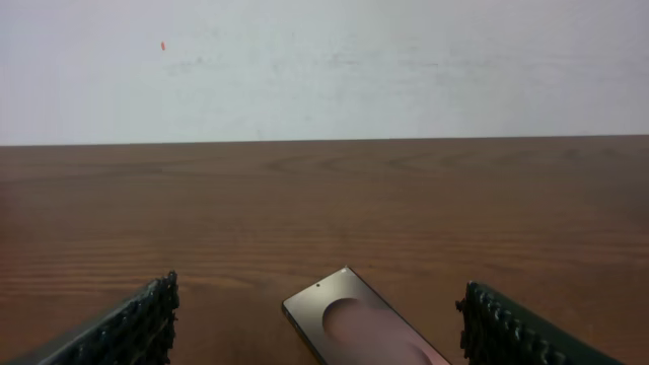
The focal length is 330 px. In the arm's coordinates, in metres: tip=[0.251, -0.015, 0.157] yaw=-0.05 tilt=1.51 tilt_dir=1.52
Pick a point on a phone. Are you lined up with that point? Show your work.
Phone: at (355, 331)
Going straight down, the gripper lands: below the image
Error right in the image ~ 0.029 m
Error up in the image ~ 0.108 m
Image right, in the arm's axes = (cos(yaw), sin(yaw)) = (cos(-0.05), sin(-0.05)) = (0.999, -0.050)
Image up, in the arm's axes = (-sin(yaw), cos(yaw)) = (0.050, 0.999)
Move = error right * image right + error up * image up = 0.029 * (0.999, -0.050) + 0.108 * (0.050, 0.999) = (0.034, 0.106) m
New position = tip + move = (0.251, -0.015) + (0.034, 0.106) = (0.285, 0.091) m
Length of the move = sqrt(0.034**2 + 0.106**2) = 0.111 m
Lined up (within 0.02 m)? 0.111 >= 0.02, so no
